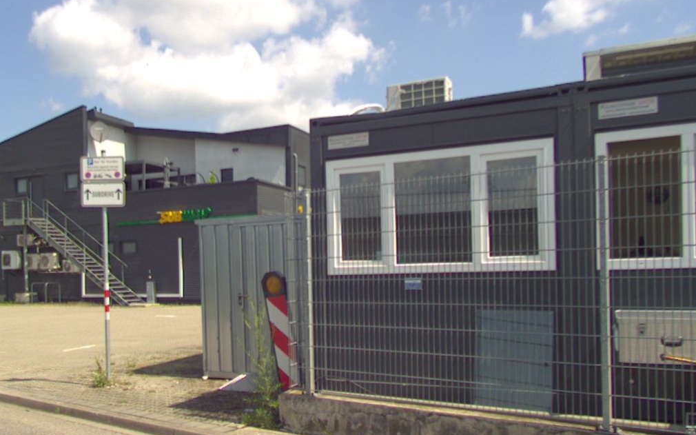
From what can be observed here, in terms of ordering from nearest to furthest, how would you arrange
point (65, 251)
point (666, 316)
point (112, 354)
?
point (666, 316)
point (112, 354)
point (65, 251)

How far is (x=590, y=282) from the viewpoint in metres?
5.84

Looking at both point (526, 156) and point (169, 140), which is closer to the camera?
point (526, 156)

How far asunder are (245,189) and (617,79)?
21.8m

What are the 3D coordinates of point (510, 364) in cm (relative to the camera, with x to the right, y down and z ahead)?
(126, 114, 569)

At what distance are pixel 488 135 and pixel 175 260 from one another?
76.7 ft

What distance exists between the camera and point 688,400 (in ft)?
16.7

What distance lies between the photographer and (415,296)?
632cm

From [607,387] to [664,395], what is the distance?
0.42m

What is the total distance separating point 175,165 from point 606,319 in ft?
95.7

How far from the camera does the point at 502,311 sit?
5826 millimetres

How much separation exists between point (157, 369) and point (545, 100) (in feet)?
23.7

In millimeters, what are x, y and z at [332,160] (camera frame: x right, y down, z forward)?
(-168, -528, 6664)

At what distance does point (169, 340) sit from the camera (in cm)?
1586

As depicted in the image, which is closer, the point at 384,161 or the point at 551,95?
the point at 551,95

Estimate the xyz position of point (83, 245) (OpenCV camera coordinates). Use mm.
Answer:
(-11822, 1141, 29365)

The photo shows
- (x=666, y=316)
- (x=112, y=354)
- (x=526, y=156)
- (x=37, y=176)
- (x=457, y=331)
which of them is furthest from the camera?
(x=37, y=176)

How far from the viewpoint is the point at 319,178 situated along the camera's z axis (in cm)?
709

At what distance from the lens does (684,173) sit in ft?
16.0

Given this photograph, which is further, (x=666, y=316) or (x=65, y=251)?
(x=65, y=251)

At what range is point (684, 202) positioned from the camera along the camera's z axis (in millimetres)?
5694

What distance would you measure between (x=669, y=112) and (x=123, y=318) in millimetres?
22026

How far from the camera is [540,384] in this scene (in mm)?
5471
